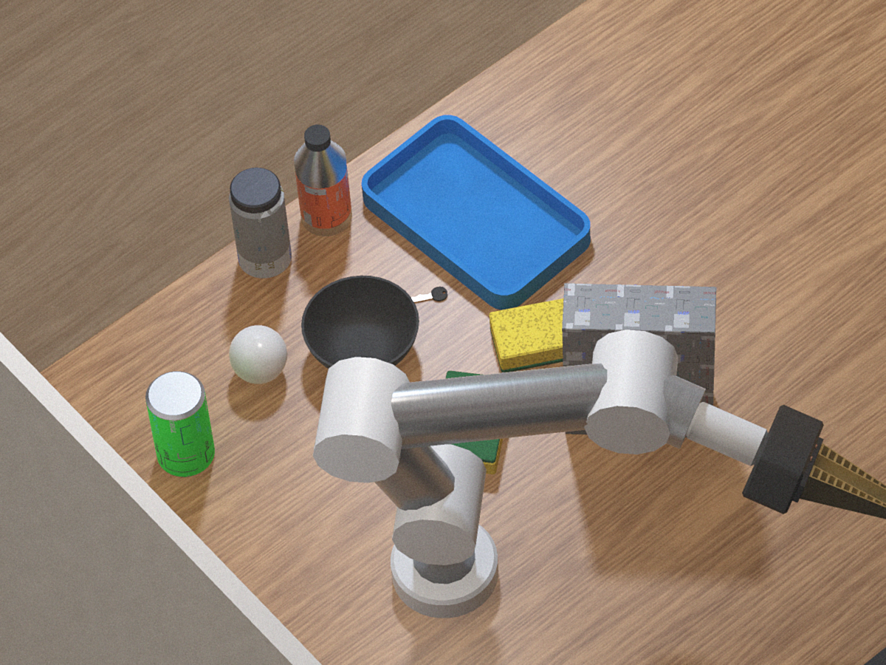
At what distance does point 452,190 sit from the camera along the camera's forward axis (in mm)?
4274

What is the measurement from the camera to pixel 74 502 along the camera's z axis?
3593 mm

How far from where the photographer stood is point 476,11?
566.8cm

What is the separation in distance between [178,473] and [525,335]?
0.426m

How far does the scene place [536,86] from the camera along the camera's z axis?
4.365 metres

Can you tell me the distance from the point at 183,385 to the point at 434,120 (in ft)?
1.728

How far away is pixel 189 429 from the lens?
13.055ft

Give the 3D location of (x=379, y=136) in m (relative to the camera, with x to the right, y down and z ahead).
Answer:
(-0.098, -0.301, 5.530)

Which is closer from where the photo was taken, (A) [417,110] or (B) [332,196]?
(B) [332,196]

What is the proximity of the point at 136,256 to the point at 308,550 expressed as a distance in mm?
1501

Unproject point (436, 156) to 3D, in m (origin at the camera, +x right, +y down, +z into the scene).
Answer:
(-0.008, -0.211, 4.305)

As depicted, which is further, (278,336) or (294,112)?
(294,112)

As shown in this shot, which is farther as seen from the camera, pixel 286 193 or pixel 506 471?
pixel 286 193

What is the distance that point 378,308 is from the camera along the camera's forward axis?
416.1cm

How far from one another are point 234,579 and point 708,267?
102.5cm

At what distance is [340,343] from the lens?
163.33 inches

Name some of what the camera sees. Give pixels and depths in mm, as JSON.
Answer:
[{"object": "sponge", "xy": [528, 335], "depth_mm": 4110}, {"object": "ball", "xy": [258, 354], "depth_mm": 4076}]

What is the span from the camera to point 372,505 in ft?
13.197
